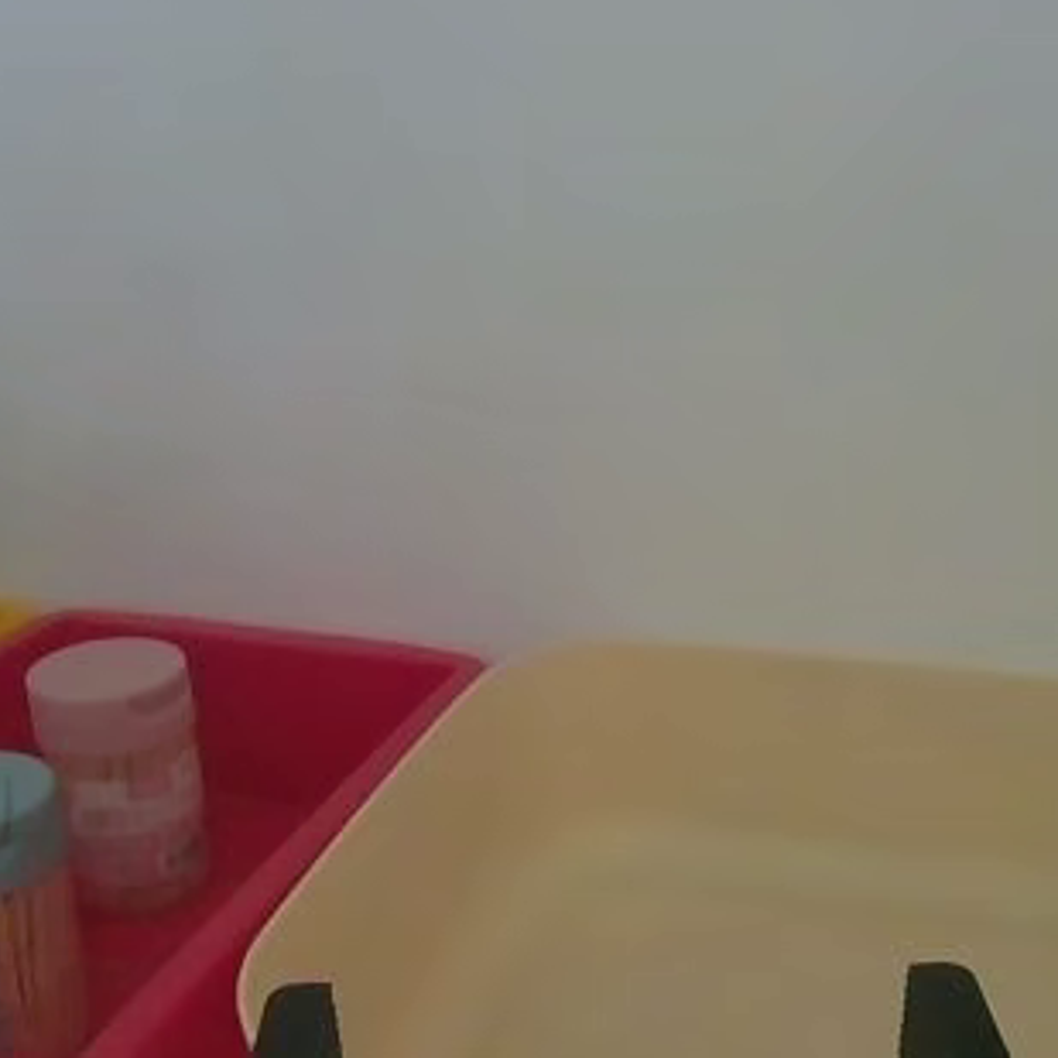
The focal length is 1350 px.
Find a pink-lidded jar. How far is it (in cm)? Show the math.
Position in the image: (107, 703)
Edge pixels: (103, 643), (141, 907)
Size in the image = sqrt((141 - 103)^2 + (907 - 643)^2) = 267 px
Real size ≈ 8.6 cm
Distance from the camera = focal length * real size / size in the image = 1350 * 8.6 / 267 = 43.5 cm
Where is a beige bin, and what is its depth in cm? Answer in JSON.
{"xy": [618, 926], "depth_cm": 44.1}
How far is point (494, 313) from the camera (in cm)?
43.6
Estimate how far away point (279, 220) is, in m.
0.443
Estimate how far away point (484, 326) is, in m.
0.439
